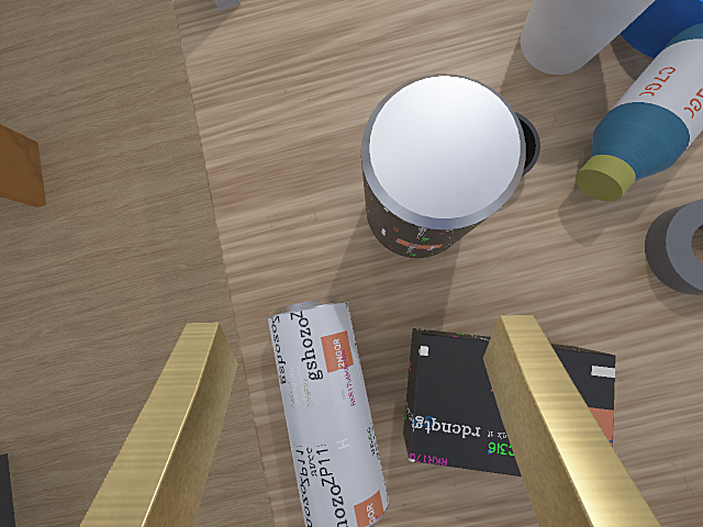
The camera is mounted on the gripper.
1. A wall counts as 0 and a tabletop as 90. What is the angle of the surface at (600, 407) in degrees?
approx. 90 degrees
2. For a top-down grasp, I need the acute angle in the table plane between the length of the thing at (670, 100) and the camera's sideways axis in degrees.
approx. 48 degrees
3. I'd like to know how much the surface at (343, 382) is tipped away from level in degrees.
approx. 38 degrees
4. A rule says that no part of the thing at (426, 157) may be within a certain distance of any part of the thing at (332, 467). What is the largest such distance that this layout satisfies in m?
approx. 0.047 m
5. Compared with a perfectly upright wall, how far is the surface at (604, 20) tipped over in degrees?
approx. 4 degrees
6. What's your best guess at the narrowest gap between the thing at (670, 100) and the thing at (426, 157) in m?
approx. 0.069 m
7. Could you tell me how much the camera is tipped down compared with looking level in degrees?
approx. 83 degrees
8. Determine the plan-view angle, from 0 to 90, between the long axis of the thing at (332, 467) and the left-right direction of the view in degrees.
approx. 78 degrees
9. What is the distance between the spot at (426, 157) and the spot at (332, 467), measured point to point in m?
approx. 0.172 m
